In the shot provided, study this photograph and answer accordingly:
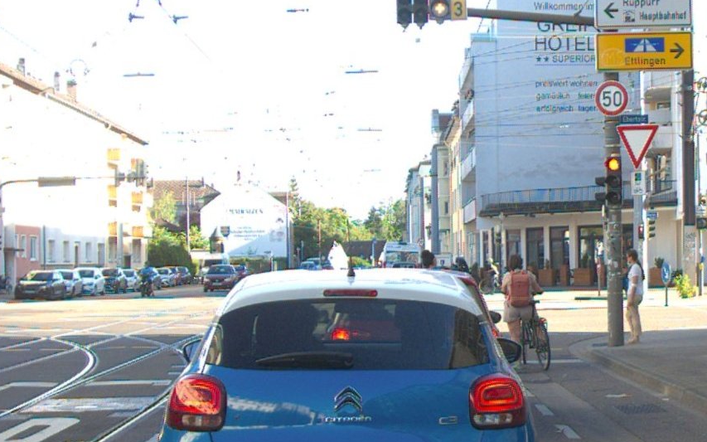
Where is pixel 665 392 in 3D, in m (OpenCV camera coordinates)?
(3.71, 1.95, 15.61)

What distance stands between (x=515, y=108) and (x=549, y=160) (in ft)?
10.8

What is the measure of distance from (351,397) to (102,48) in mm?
48371

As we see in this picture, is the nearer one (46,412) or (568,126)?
(46,412)

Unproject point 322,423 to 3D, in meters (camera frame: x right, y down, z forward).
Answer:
(-0.13, 0.80, 5.57)

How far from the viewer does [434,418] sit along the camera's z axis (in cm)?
558

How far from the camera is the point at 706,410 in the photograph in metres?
13.6

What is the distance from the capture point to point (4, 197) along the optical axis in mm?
78004

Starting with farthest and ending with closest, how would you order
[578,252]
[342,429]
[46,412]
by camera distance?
[578,252] > [46,412] > [342,429]

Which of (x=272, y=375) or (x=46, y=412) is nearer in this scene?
(x=272, y=375)

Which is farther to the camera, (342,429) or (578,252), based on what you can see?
(578,252)

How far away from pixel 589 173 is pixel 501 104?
611cm

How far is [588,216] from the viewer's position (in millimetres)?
69188

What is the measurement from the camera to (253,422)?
18.4 ft

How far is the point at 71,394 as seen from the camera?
636 inches

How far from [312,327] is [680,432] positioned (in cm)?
654

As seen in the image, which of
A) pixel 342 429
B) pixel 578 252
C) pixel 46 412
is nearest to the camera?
pixel 342 429

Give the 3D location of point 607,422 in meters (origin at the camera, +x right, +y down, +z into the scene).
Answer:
(2.53, 1.92, 13.18)

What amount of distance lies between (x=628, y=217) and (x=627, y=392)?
52601mm

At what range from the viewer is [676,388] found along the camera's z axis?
1529cm

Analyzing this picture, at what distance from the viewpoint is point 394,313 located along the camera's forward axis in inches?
229

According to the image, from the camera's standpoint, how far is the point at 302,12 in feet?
77.3

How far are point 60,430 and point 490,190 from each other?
6230 cm
